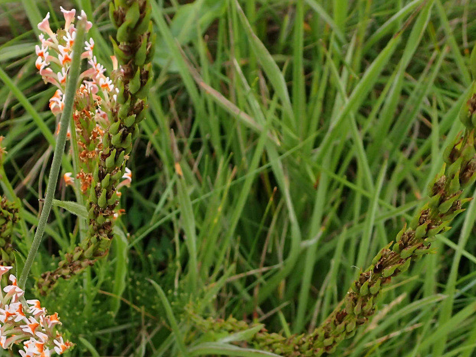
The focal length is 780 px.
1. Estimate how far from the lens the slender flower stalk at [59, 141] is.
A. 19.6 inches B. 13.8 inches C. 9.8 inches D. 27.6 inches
C
